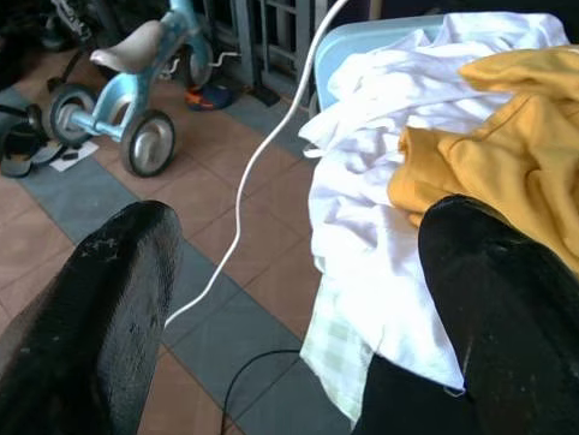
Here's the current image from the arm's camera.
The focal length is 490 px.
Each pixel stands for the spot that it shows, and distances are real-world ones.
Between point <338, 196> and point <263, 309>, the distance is 71.9 centimetres.
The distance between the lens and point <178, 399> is 90.7 centimetres.
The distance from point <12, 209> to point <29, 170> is 13.7 centimetres.
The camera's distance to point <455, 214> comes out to 9.2 centimetres.
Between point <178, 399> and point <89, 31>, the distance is 109.3 centimetres.
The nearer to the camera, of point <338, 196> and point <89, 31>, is point <338, 196>.
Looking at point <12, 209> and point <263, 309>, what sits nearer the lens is point <263, 309>.
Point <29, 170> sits 128.2 centimetres from the camera.
